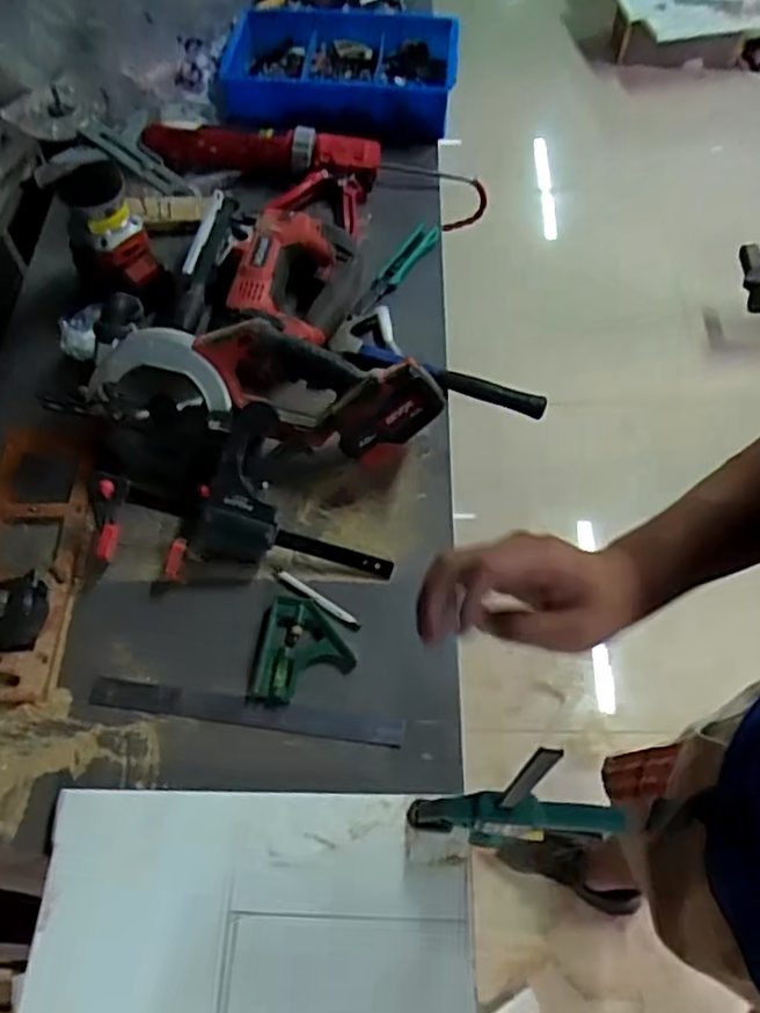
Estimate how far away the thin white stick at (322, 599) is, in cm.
80.2
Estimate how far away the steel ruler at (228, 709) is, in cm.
74.3
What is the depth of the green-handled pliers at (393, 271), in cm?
107.4
